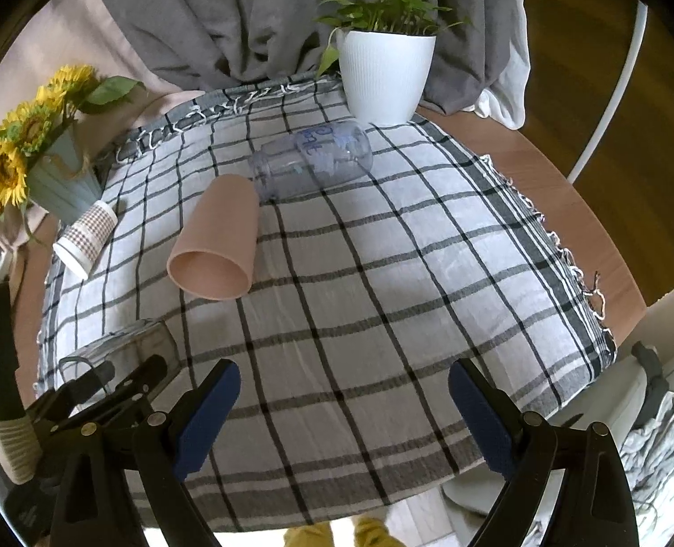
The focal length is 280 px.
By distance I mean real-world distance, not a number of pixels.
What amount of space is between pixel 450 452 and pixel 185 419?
7.39 inches

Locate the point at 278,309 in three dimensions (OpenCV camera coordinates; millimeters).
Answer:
(-50, 30, 229)

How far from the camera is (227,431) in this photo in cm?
17.8

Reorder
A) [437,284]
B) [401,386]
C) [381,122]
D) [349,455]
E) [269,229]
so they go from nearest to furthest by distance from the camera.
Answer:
1. [349,455]
2. [401,386]
3. [437,284]
4. [269,229]
5. [381,122]

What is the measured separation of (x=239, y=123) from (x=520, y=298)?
1.530 feet

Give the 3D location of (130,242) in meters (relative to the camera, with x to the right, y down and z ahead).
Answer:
(-0.267, -0.043, 0.281)

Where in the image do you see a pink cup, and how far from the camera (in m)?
(217,251), 0.183 m

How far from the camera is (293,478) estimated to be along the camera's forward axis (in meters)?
0.159

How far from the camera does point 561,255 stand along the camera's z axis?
24.0 centimetres

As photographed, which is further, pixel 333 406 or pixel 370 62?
pixel 370 62

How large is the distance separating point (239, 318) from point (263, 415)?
86mm

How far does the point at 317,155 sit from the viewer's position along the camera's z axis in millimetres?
245

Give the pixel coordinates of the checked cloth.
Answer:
[385,291]

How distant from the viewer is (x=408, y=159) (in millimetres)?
322

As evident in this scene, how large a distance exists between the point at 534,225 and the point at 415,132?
8.37 inches

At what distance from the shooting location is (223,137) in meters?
0.371

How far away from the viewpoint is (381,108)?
0.345 m

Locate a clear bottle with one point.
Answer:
(313, 159)

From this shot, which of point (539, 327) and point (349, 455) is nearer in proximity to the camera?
point (349, 455)

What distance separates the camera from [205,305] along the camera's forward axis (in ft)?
0.768
